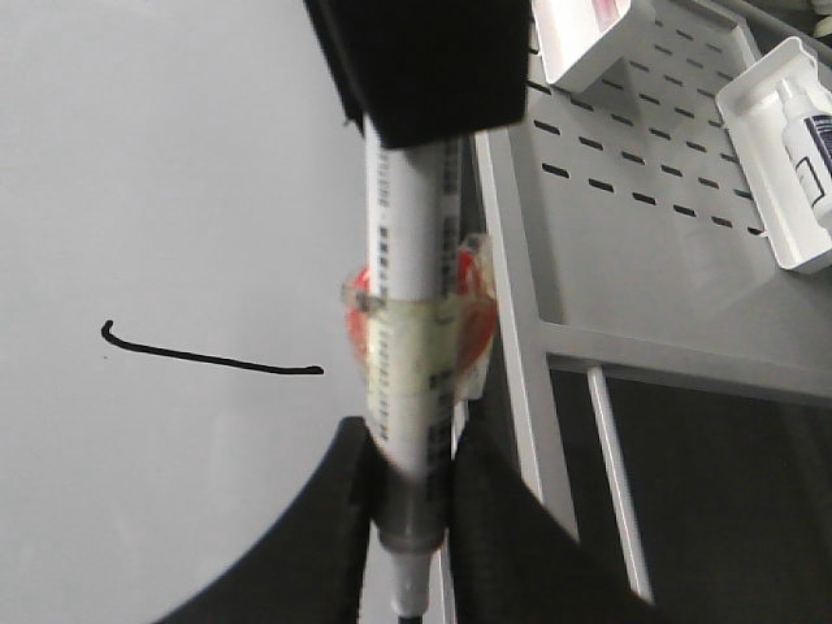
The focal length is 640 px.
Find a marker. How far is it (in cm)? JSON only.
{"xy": [414, 181], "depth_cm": 8.4}
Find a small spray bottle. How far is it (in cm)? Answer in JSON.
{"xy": [807, 133], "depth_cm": 52.3}
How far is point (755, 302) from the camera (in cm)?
49.1
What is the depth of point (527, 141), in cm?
45.4
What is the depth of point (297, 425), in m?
0.26
